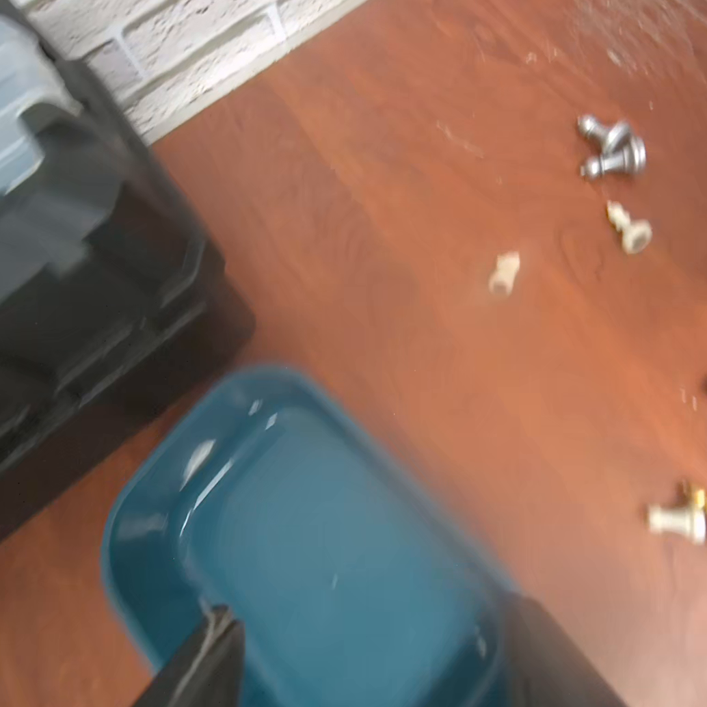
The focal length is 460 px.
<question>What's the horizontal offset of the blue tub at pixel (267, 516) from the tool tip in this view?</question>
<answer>0.079 m left.</answer>
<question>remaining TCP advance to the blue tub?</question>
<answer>0.176 m.</answer>
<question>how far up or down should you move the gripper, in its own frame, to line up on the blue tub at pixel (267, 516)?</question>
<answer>0.153 m down.</answer>
